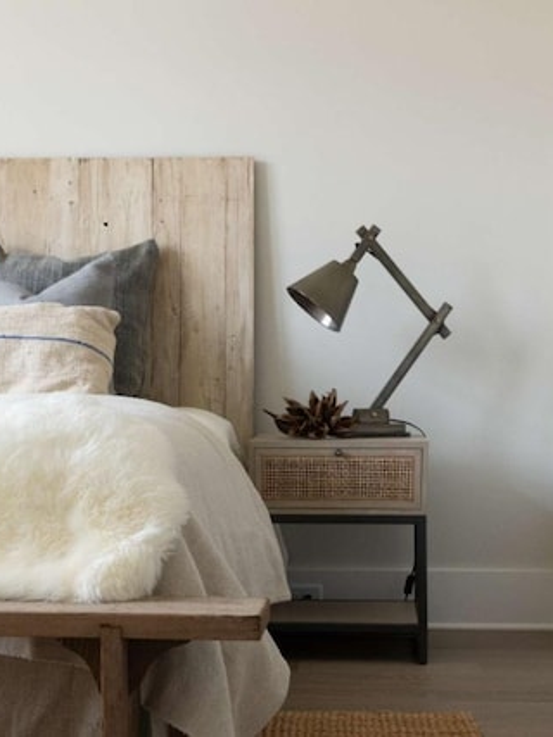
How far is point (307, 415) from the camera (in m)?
2.811
